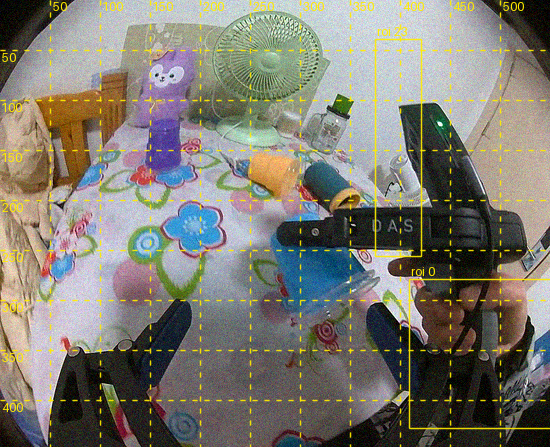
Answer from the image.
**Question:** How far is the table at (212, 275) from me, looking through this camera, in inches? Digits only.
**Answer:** 8.9

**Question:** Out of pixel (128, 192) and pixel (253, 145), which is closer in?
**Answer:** pixel (128, 192)

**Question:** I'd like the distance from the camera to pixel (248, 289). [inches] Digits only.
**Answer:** 9.1

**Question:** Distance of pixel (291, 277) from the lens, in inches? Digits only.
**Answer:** 6.2

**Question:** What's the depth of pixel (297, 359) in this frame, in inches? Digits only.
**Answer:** 7.5

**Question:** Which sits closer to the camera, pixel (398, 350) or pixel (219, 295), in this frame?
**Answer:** pixel (398, 350)

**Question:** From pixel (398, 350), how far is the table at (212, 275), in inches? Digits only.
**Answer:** 7.8

